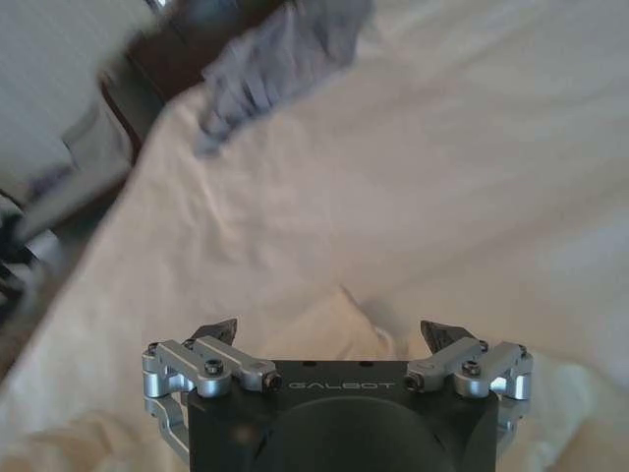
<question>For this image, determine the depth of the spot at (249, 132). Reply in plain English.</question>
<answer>Somewhere near 32.3 in.</answer>
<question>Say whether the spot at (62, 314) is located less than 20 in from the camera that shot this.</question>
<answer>No</answer>
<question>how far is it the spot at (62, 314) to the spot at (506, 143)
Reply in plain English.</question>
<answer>28.9 in</answer>
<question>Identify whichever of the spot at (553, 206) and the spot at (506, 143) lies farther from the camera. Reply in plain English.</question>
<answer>The spot at (506, 143) is farther.</answer>
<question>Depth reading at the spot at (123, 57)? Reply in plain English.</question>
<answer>Roughly 103.6 in.</answer>
